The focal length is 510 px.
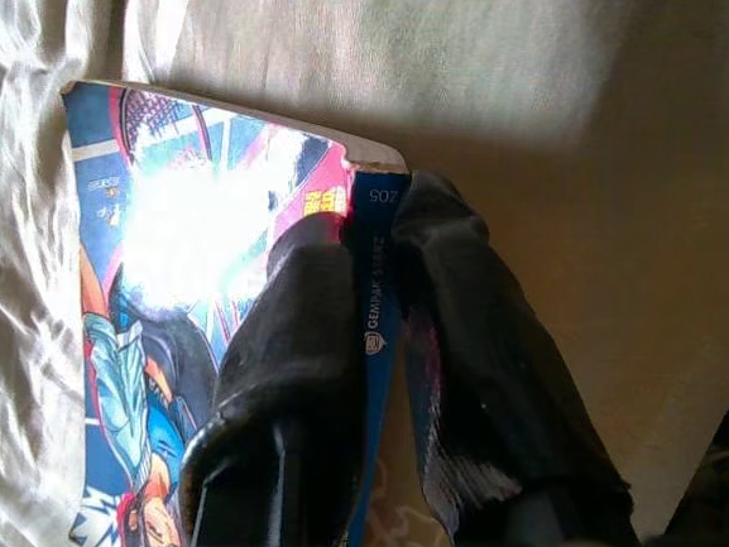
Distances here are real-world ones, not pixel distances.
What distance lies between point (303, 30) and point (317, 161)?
0.04 metres

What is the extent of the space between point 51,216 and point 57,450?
0.430 feet

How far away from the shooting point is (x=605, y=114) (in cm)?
9.2

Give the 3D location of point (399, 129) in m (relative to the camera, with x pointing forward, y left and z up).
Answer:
(0.110, -0.008, 0.032)

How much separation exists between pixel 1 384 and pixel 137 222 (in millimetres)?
196

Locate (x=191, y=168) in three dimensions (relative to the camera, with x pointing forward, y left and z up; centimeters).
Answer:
(14.4, 5.0, 3.0)

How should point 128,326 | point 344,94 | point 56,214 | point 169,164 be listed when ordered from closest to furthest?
1. point 344,94
2. point 169,164
3. point 128,326
4. point 56,214

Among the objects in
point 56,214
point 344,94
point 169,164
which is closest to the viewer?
point 344,94

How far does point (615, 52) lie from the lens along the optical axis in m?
0.09

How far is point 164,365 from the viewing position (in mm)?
176

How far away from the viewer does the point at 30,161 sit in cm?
21.9

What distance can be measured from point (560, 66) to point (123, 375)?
7.44 inches

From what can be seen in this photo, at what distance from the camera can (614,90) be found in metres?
0.09

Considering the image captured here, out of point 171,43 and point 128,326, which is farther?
point 128,326

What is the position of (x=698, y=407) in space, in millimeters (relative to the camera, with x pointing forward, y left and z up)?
(108, -72, -29)

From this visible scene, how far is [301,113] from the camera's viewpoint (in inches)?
4.93

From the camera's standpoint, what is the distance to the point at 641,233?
0.10m

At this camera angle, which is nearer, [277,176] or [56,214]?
[277,176]

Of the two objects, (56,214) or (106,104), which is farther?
(56,214)

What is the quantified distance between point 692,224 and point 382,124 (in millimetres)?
66

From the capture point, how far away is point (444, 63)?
10.3 cm

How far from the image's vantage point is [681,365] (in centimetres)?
10.7

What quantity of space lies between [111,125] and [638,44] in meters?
0.16
